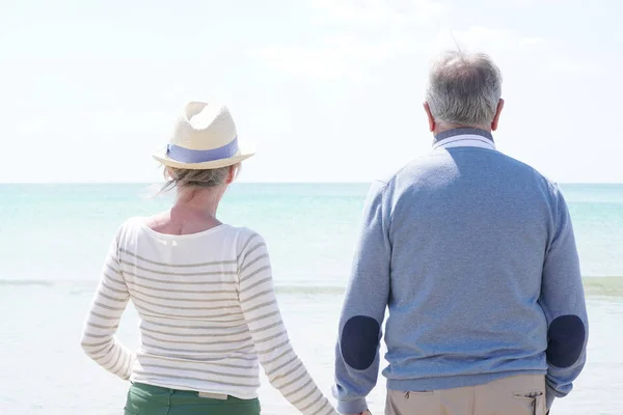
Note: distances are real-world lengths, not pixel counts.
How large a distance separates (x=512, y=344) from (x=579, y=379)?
12.2ft

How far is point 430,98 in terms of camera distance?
95.0 inches

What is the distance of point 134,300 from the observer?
2383 millimetres

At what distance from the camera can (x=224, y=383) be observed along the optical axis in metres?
2.28

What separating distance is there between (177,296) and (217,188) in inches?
12.3

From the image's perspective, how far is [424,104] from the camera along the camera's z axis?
8.05 ft

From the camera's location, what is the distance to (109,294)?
7.94 ft

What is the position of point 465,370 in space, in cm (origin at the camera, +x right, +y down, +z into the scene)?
(38, 41, 219)

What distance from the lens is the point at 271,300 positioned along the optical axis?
2287mm

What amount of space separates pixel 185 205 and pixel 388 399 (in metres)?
0.75

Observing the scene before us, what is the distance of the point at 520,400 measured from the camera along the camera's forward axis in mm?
2211

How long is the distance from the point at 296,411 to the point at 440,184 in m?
3.00

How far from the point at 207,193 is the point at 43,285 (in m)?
8.94

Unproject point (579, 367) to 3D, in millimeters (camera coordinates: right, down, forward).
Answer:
(720, 431, 2365)

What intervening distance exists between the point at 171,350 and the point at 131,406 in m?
0.19

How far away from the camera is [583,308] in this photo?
2.33 metres

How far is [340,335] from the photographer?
7.78 feet

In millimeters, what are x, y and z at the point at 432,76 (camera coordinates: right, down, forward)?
(327, -355, 2383)
